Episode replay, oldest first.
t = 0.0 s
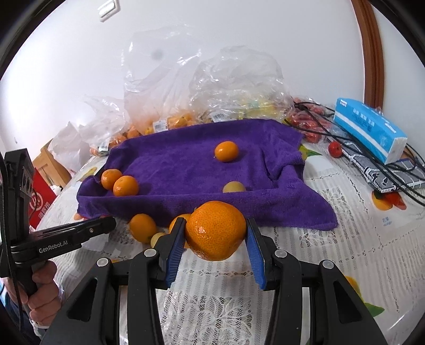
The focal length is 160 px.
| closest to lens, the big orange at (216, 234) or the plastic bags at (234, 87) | big orange |
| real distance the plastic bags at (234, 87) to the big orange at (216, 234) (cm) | 27.2 |
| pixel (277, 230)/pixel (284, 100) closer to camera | pixel (277, 230) |
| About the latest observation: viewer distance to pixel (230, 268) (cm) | 13.1 |
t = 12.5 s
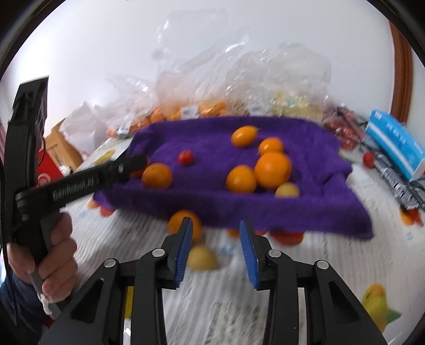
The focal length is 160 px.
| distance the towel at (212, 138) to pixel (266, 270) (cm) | 26.8 |
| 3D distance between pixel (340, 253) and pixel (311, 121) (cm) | 22.4 |
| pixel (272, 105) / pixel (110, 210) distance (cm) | 33.3 |
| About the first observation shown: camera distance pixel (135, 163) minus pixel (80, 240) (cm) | 20.8 |
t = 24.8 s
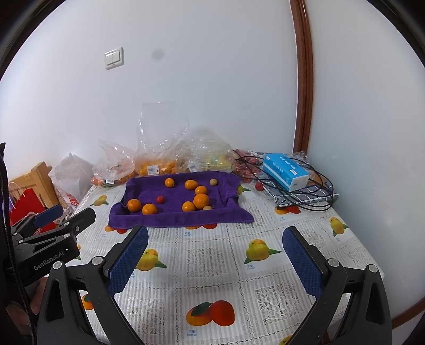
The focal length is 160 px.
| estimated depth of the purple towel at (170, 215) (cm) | 38.5 |
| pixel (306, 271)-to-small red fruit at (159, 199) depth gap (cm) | 39.3 |
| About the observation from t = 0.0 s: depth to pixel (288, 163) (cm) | 16.9 |
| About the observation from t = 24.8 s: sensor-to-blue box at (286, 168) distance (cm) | 48.5 |
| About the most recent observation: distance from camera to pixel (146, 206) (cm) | 41.3 |
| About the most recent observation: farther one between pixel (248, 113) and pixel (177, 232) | pixel (248, 113) |
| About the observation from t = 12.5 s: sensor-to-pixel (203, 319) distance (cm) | 9.7 |
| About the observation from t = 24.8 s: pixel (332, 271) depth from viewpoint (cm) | 5.7 |
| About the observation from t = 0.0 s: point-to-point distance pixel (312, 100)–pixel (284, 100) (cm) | 17.0 |
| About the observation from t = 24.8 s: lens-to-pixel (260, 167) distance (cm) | 59.5 |
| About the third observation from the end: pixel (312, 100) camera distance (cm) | 33.1 |
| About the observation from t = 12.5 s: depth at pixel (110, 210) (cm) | 20.5 |
